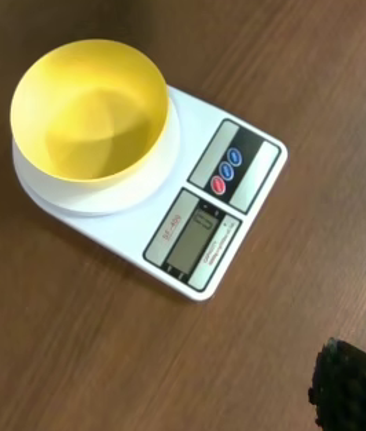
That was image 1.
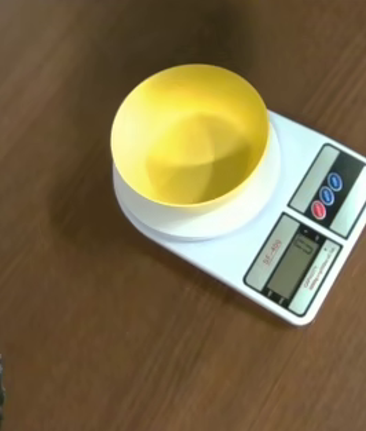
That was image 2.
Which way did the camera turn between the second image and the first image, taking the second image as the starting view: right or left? Right.
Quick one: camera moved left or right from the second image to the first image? Right.
